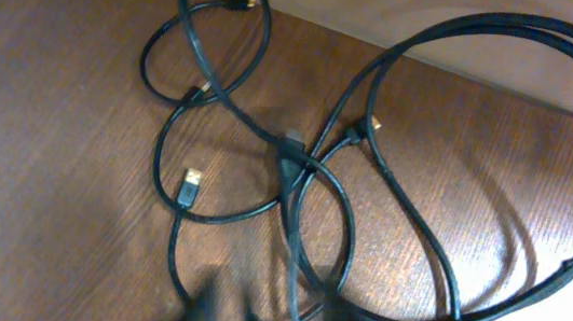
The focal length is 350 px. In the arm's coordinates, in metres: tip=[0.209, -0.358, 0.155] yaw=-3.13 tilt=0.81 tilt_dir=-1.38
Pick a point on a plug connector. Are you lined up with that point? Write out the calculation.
Plug connector: at (192, 178)
Spot straight below the gripper: (312, 292)
Offset right in the picture ≈ -0.095 m
Offset up in the picture ≈ 0.088 m
Picture right, in the arm's axes = (cos(yaw), sin(yaw)) = (cos(-3.13), sin(-3.13)) = (-1.000, -0.012)
Picture up, in the arm's axes = (-sin(yaw), cos(yaw)) = (0.012, -1.000)
Move = offset right × picture right + offset up × picture up = -0.095 × (-1.000, -0.012) + 0.088 × (0.012, -1.000) = (0.096, -0.087) m
Target = tip + move = (0.209, -0.358) + (0.096, -0.087) = (0.305, -0.445) m
Length of the move = √(0.096² + (-0.087)²) = 0.130 m
Lined up (within 0.02 m)? 0.130 ≥ 0.02, so no
